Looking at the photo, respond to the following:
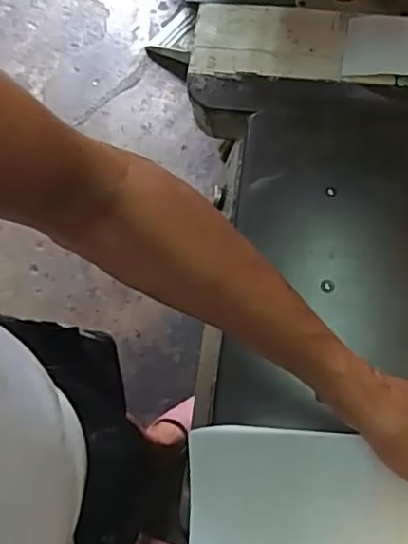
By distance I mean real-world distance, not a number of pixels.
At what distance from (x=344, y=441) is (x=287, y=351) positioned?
109mm

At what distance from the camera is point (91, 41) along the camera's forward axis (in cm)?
204.7

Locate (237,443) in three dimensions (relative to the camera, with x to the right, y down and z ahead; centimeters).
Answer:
(3.2, 14.0, 46.8)

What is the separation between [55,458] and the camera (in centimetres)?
40.0

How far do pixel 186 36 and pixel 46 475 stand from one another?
5.790 ft

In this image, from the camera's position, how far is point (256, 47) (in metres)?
0.72

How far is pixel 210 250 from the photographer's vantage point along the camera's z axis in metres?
0.37

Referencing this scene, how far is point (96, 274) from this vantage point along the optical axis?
1609mm

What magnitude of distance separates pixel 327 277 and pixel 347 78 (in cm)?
27.5

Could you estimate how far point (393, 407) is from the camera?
38.8 centimetres

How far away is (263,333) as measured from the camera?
39.2 cm

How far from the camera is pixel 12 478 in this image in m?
0.35

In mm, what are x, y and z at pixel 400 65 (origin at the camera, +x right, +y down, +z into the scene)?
(247, -259, 655)

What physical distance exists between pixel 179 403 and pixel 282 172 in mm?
913

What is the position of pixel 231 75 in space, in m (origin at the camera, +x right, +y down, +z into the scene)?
(0.039, -0.248, 0.704)

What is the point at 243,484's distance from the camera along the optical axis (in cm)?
46.8

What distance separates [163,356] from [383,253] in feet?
3.29
